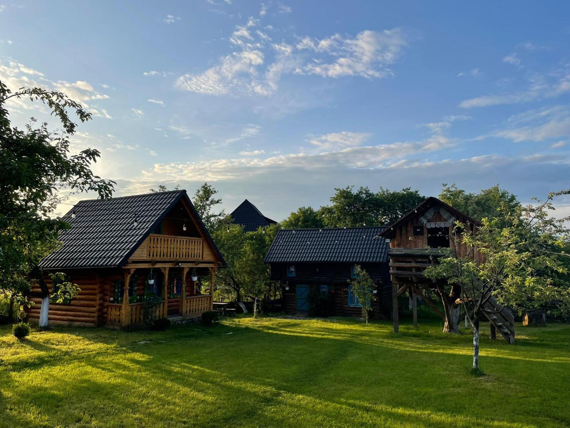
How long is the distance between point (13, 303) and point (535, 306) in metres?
21.9

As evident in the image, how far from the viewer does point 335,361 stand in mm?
12484

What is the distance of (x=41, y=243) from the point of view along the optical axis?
27.6 feet

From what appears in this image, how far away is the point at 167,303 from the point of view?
19.7 meters

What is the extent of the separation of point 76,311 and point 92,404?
10.6m

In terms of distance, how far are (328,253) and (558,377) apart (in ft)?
58.5

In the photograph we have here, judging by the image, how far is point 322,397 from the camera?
8812 millimetres

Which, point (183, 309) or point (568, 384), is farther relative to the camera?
point (183, 309)

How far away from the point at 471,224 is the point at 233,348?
12.6 metres

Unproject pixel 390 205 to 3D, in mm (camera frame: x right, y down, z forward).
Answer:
(13281, -1027, 47844)

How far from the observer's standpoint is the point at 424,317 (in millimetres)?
26516

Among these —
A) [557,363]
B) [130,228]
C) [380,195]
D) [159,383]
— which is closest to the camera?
[159,383]

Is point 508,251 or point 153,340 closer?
point 508,251

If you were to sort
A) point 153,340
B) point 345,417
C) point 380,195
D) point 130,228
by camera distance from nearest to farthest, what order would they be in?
point 345,417
point 153,340
point 130,228
point 380,195

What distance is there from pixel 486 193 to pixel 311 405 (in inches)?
1666

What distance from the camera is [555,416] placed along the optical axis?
25.7 ft

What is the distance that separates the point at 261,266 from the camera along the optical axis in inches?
1155

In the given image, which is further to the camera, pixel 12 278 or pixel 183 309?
pixel 183 309

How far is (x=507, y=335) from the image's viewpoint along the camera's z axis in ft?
55.1

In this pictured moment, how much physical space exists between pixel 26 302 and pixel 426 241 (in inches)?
665

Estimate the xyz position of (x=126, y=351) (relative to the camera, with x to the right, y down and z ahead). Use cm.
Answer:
(-537, 463, 1278)

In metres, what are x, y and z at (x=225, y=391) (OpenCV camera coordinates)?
(-1.40, 4.22, 8.98)

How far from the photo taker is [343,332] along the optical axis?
19.4 metres
